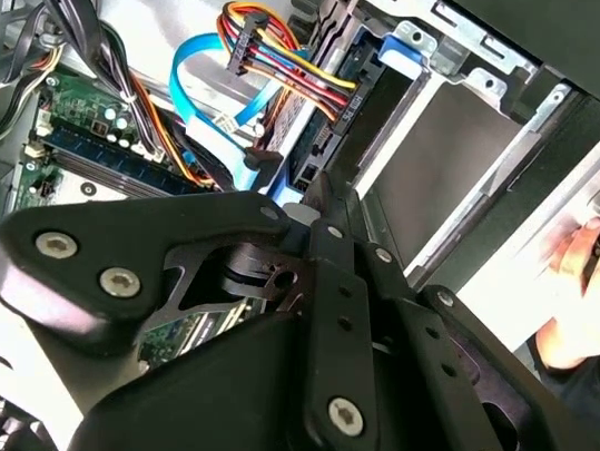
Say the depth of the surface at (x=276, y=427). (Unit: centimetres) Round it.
Estimated at 7 centimetres.

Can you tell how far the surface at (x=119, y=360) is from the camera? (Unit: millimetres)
71 millimetres or so.

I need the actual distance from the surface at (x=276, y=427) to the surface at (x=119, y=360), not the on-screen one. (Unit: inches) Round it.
I'd say 1 inch.

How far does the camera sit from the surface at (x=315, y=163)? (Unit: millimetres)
The camera is 197 millimetres from the surface at (x=315, y=163).

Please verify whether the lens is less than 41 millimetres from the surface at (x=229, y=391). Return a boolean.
false

